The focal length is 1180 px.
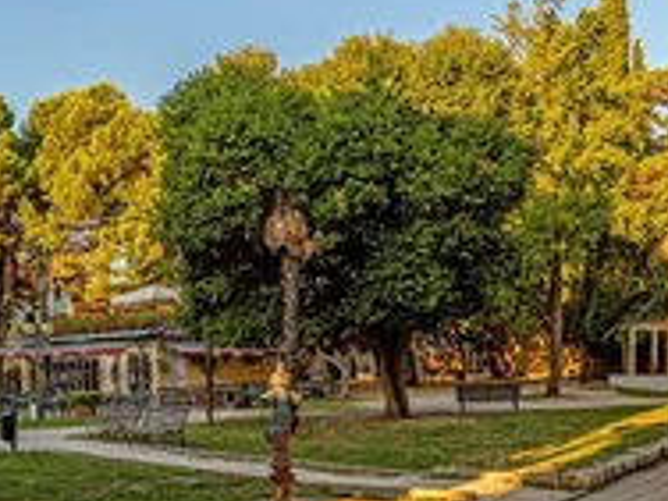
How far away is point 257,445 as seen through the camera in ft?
62.0

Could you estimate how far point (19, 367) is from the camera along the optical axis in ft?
147

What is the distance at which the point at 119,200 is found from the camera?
4196 centimetres

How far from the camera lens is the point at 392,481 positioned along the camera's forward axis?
45.7ft

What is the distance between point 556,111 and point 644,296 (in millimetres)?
14276

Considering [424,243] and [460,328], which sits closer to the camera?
[424,243]

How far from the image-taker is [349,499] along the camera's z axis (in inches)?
441

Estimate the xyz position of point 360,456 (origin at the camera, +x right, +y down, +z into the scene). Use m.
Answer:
(0.33, 2.90, 16.89)

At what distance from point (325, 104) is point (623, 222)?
13.9 meters

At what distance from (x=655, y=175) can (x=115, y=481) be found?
972 inches

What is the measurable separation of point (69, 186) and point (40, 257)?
296 cm

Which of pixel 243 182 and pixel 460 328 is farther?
pixel 460 328

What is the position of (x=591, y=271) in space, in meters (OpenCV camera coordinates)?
(7.88, 0.73, 39.87)

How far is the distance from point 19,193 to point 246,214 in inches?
843

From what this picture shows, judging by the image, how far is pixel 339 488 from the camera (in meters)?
12.8

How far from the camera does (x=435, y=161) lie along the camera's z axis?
23454mm

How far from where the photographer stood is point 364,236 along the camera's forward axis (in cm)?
2335

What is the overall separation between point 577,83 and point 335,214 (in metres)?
15.9

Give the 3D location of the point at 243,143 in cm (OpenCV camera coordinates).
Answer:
(-181, -207, 2325)

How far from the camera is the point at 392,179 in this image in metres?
23.3
